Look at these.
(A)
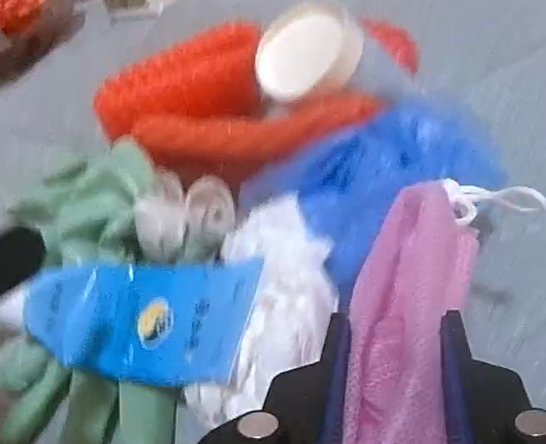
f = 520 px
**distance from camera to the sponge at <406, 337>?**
The distance from the camera to the sponge at <406, 337> is 4.2 inches.

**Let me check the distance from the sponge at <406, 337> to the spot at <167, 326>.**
The estimated distance from the spot at <167, 326> to the sponge at <406, 337> is 4.1 inches.

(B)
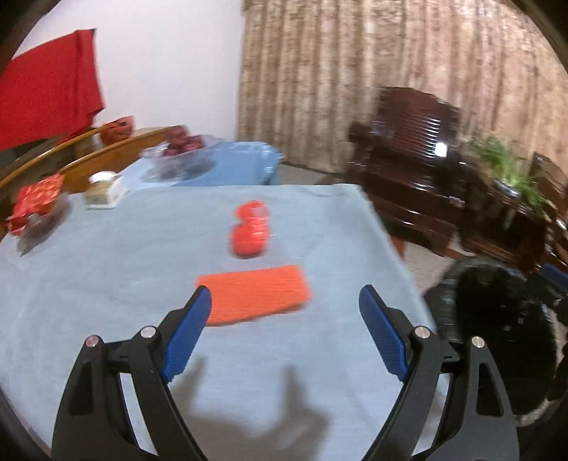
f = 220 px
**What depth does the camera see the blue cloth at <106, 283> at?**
Measured from the camera, the blue cloth at <106, 283> is 9.4 inches away.

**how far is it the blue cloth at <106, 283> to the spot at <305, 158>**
The straight-line distance between the blue cloth at <106, 283> and the spot at <305, 158> is 86.5 inches.

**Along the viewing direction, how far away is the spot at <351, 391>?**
The spot at <351, 391> sits 6.4 inches from the camera.

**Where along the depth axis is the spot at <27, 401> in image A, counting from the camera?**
The z-distance from the camera to the spot at <27, 401> in image A is 8.6 inches.

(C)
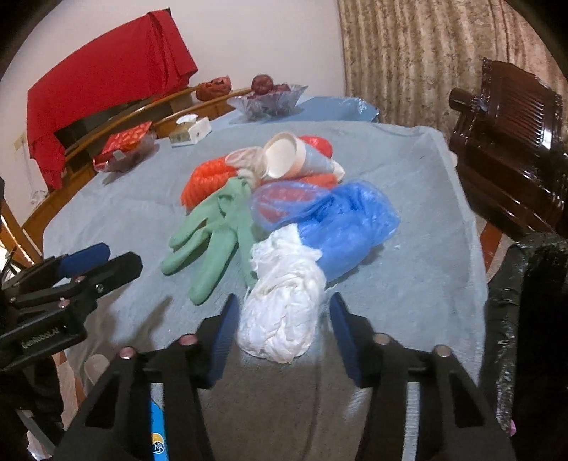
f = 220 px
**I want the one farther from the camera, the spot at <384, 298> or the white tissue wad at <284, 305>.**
Checking the spot at <384, 298> against the white tissue wad at <284, 305>, the farther from the camera turns out to be the spot at <384, 298>.

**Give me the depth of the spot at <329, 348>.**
The spot at <329, 348> appears at a camera distance of 5.0 inches.

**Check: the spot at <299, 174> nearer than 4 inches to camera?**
nope

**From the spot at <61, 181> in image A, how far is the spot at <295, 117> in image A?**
A straight line from the spot at <61, 181> in image A to the spot at <295, 117> in image A would be 5.0 inches long.

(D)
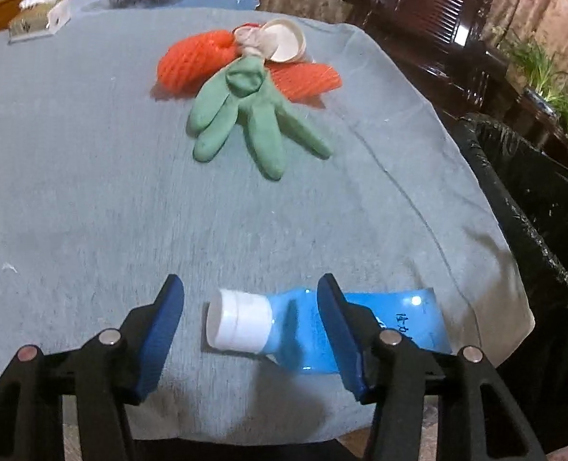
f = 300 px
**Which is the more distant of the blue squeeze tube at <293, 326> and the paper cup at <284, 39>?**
For the blue squeeze tube at <293, 326> versus the paper cup at <284, 39>, the deeper object is the paper cup.

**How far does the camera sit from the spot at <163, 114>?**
The distance from the camera to the spot at <163, 114> is 9.0 inches.

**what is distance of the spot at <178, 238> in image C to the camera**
Looking through the camera, the spot at <178, 238> in image C is about 8.1 inches away.

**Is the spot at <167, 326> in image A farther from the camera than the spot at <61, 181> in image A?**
nope

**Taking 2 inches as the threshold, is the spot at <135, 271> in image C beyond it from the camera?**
yep

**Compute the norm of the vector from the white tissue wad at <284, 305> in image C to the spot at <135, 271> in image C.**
Going straight from the white tissue wad at <284, 305> in image C to the spot at <135, 271> in image C covers 3.9 inches.

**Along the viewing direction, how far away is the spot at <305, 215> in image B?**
The distance from the camera to the spot at <305, 215> in image B is 16.1 inches.

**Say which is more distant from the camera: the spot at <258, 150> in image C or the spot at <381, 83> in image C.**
Of the spot at <258, 150> in image C and the spot at <381, 83> in image C, the one with the larger depth is the spot at <381, 83> in image C.

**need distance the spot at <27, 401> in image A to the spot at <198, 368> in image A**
The distance from the spot at <27, 401> in image A to the spot at <198, 368> in image A is 4.5 inches.

